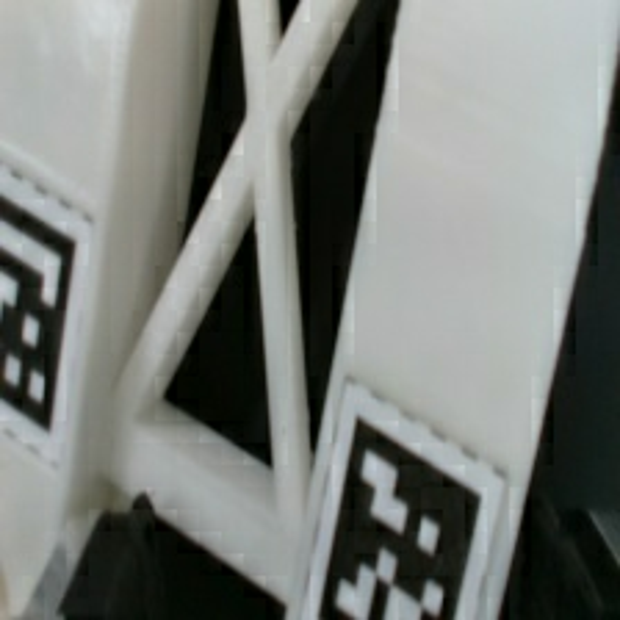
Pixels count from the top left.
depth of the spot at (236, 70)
The spot at (236, 70) sits about 9.7 cm away.
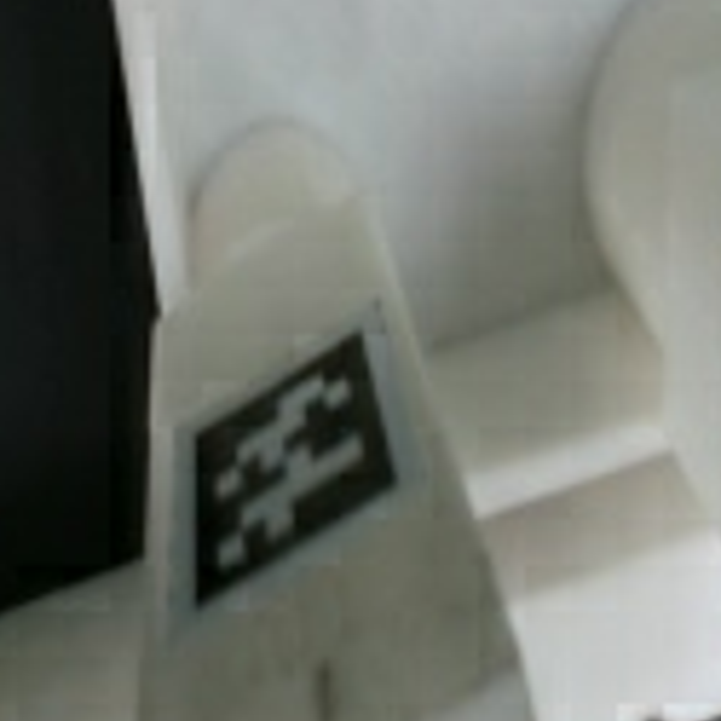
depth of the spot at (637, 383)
The spot at (637, 383) sits about 15.2 cm away.
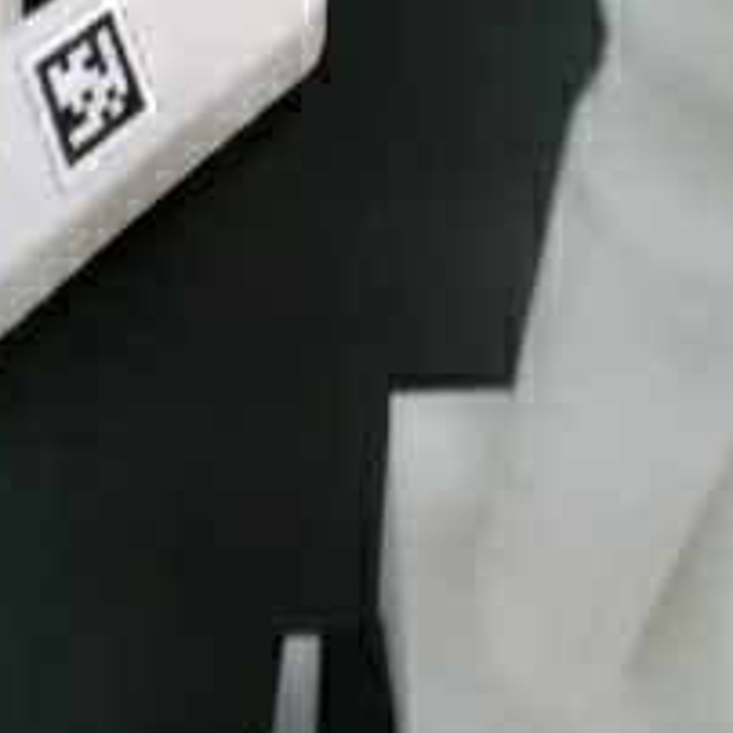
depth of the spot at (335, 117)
The spot at (335, 117) sits about 17.2 cm away.
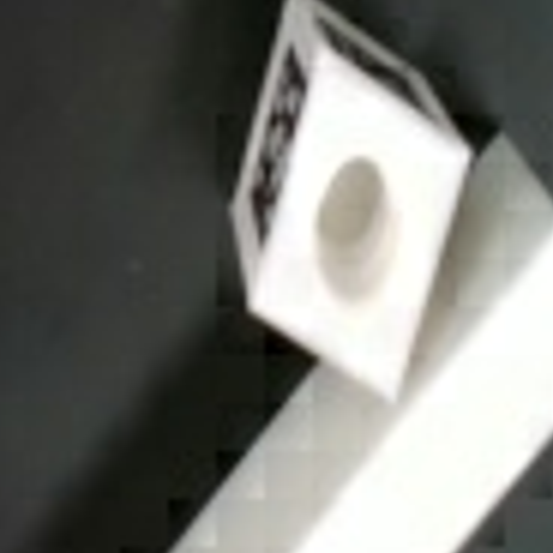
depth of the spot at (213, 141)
The spot at (213, 141) sits about 19.6 cm away.
